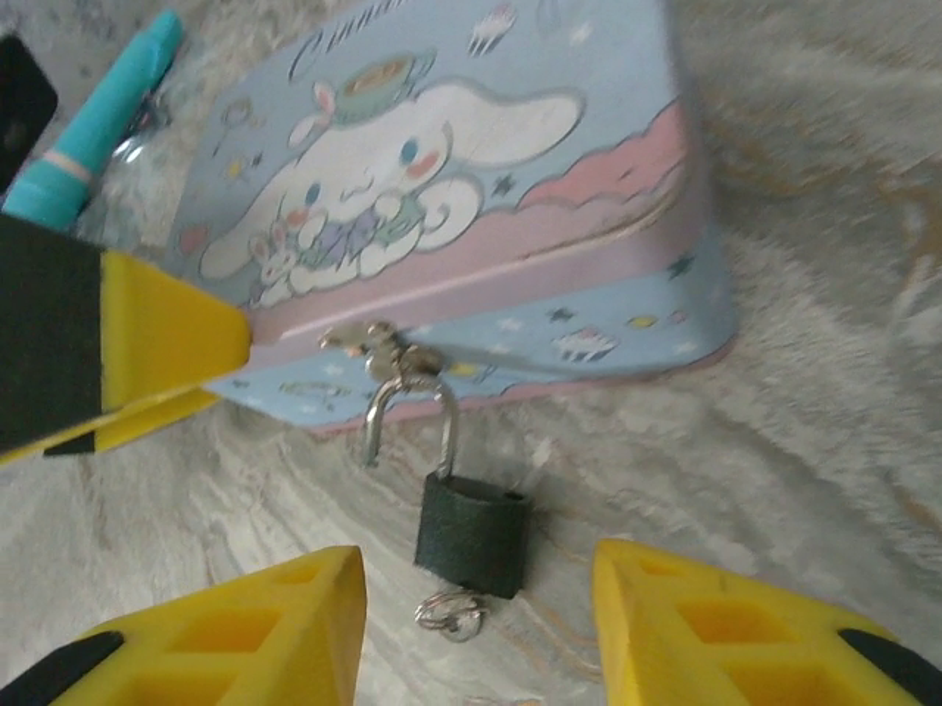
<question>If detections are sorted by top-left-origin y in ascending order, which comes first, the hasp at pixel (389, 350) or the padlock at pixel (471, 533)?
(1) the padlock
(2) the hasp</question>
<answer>(2) the hasp</answer>
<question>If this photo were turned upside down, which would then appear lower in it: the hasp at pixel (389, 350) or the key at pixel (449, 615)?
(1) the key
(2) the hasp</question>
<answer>(2) the hasp</answer>
